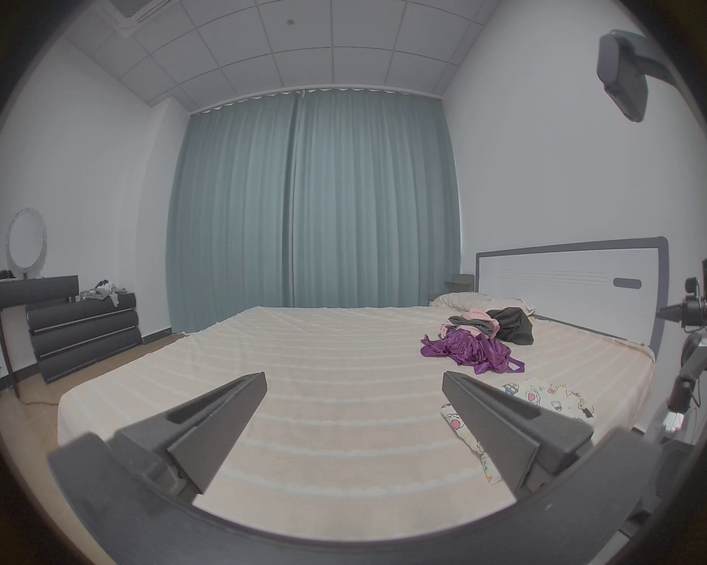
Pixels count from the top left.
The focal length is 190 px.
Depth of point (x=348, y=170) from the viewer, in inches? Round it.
67 in

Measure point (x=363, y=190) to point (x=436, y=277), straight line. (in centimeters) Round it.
115 cm

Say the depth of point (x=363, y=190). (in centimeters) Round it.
173 cm

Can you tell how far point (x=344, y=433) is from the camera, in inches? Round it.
12 in

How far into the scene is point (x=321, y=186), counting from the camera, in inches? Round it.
67 in

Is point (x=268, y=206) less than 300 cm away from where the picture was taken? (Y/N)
Y

